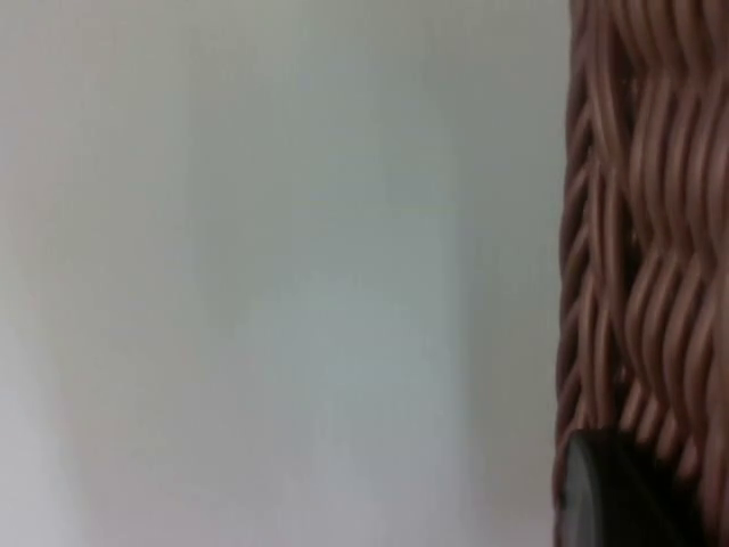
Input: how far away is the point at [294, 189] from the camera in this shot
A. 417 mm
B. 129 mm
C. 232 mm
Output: C. 232 mm
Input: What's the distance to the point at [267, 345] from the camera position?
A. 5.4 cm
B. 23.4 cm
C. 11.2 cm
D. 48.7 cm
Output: B. 23.4 cm
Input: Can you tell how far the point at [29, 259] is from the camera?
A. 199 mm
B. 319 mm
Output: A. 199 mm
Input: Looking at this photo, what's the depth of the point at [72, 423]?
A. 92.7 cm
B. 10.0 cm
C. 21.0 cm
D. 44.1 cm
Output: C. 21.0 cm
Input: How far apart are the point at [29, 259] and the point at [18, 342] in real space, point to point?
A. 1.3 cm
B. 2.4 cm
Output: B. 2.4 cm
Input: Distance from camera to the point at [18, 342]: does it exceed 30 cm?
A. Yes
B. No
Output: B. No
